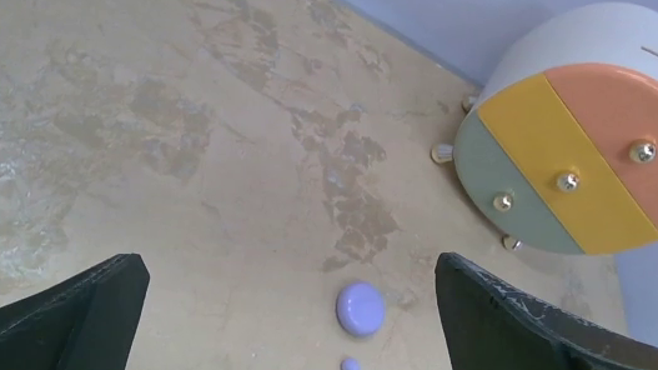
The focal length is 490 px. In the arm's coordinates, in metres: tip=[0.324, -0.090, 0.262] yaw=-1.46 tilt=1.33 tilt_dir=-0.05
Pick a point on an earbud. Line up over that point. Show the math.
Earbud: pixel (351, 369)
Spot straight below the gripper: (101, 349)
Error right in the image: about 0.211 m
Error up in the image: about -0.003 m
Image right, in the arm's axes = (cos(yaw), sin(yaw)) = (cos(-1.46), sin(-1.46)) = (0.111, -0.994)
Image up, in the arm's axes = (-sin(yaw), cos(yaw)) = (0.994, 0.111)
Move = error right * image right + error up * image up = 0.211 * (0.111, -0.994) + (-0.003) * (0.994, 0.111) = (0.020, -0.210) m
Target = tip + move = (0.324, -0.090) + (0.020, -0.210) = (0.344, -0.300) m
Distance to move = sqrt(0.020^2 + (-0.210)^2) = 0.211 m
Lined up already (within 0.02 m)? 0.211 >= 0.02, so no
